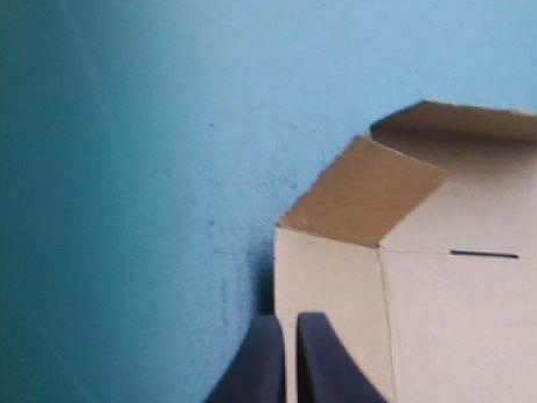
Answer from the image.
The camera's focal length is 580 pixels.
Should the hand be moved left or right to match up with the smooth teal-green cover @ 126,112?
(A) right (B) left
(B) left
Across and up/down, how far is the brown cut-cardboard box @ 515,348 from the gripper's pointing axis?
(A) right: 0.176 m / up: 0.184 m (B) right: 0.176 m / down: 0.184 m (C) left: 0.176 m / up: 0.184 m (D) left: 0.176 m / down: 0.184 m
(B) right: 0.176 m / down: 0.184 m
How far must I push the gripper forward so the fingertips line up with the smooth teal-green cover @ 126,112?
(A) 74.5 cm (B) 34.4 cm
(B) 34.4 cm
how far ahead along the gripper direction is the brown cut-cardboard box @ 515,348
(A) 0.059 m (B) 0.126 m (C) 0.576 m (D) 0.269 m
(D) 0.269 m
